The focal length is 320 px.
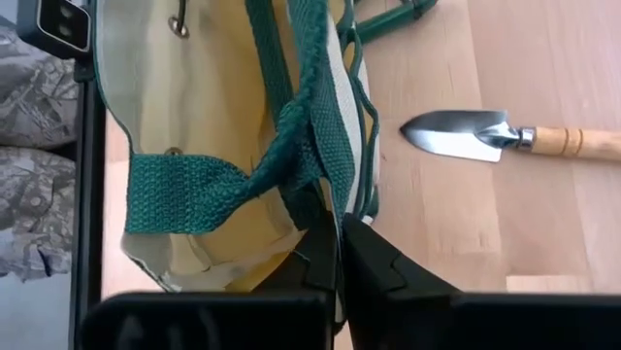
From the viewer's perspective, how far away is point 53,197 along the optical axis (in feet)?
1.996

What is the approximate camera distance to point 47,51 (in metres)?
0.282

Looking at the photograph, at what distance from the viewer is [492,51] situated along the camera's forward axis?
0.724 ft

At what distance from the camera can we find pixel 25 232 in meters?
0.586

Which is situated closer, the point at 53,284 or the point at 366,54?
the point at 366,54

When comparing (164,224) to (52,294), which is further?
(52,294)

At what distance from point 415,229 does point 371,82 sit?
0.113 meters

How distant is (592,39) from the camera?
0.206 meters

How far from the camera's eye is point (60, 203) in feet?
1.988

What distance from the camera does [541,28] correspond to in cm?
21.4

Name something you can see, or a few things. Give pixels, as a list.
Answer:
- green webbing handle (308,185)

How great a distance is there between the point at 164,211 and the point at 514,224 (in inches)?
8.27

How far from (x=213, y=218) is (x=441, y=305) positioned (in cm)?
6.9

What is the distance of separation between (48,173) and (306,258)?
0.773m

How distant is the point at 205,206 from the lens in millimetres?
93

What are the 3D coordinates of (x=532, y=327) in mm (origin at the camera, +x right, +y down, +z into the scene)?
(25, 17, 35)

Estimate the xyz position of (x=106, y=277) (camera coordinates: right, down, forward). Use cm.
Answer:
(-17.9, 9.0, 27.6)
